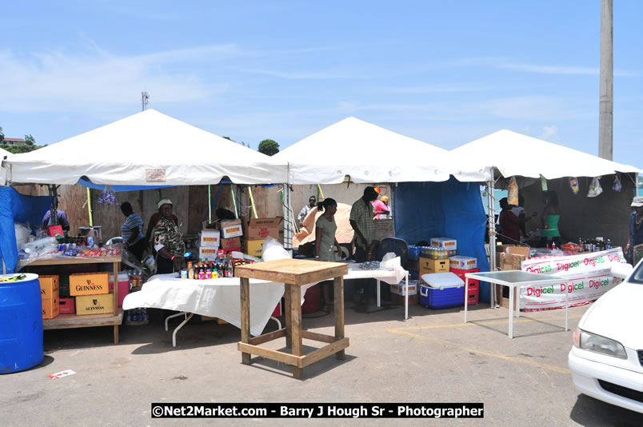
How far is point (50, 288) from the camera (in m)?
6.11
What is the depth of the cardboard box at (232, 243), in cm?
745.9
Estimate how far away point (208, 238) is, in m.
7.13
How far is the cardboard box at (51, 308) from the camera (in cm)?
612.9
